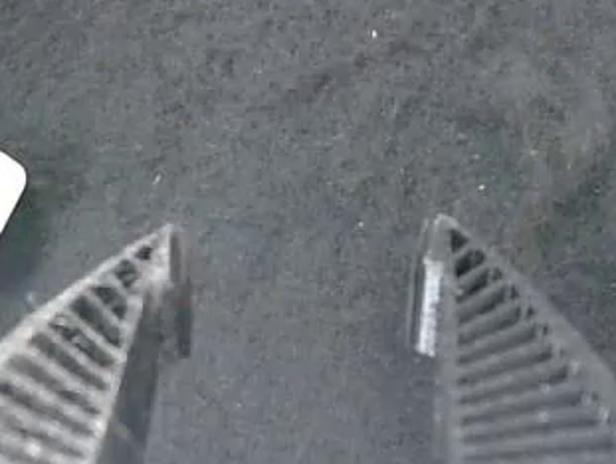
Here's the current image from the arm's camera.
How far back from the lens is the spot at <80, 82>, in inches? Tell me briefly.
The spot at <80, 82> sits 7.1 inches from the camera.
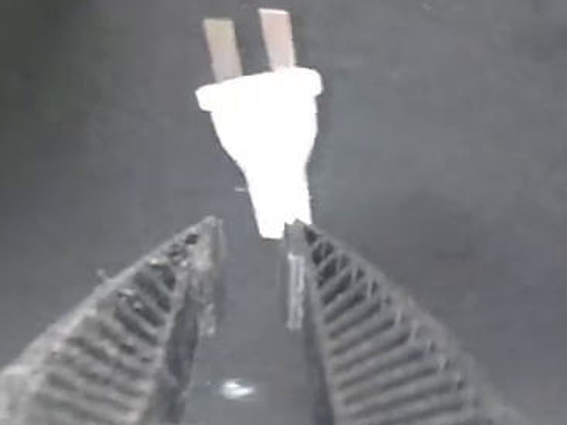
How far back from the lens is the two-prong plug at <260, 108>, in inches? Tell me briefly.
The two-prong plug at <260, 108> sits 6.2 inches from the camera.
